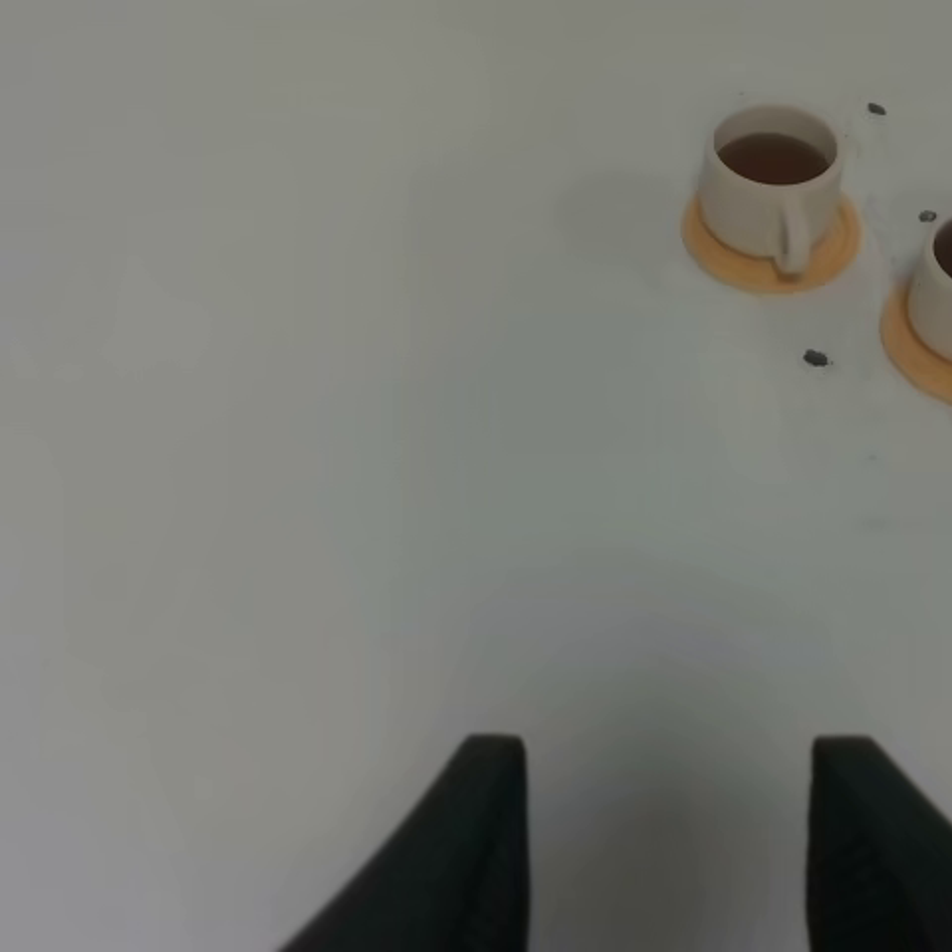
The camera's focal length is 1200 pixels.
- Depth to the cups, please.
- about 0.521 m
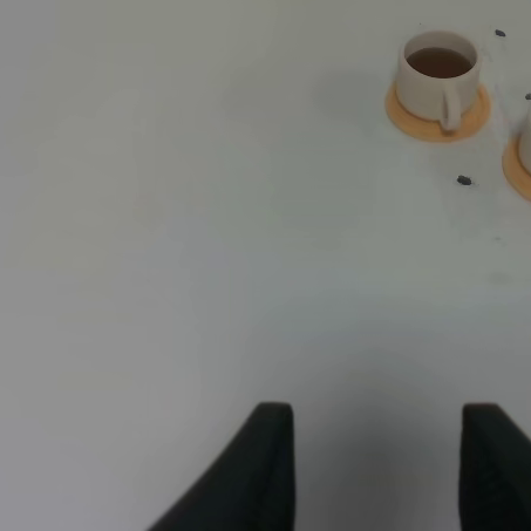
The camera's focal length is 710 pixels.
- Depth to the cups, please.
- about 0.521 m
